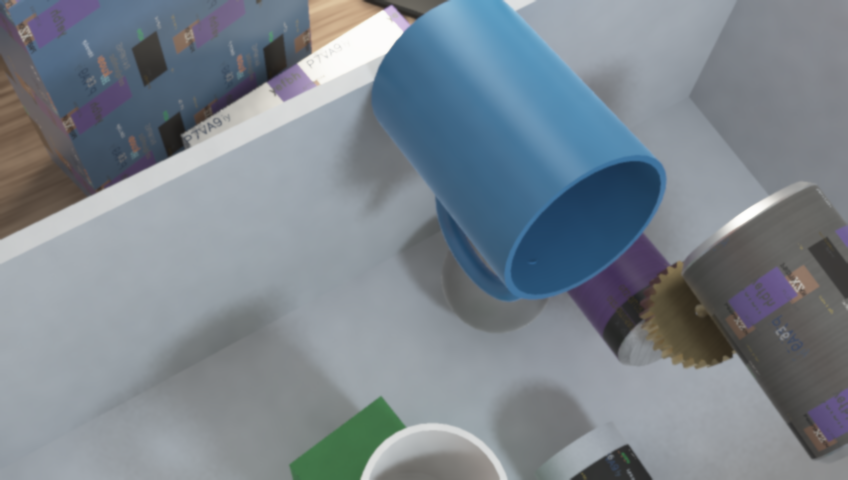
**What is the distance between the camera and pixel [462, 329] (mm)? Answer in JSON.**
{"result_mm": 681}

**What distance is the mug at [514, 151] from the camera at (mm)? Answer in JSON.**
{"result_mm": 441}

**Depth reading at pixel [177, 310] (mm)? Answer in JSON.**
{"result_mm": 586}

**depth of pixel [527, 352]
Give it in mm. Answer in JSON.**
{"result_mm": 677}

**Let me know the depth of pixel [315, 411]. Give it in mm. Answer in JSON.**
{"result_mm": 655}

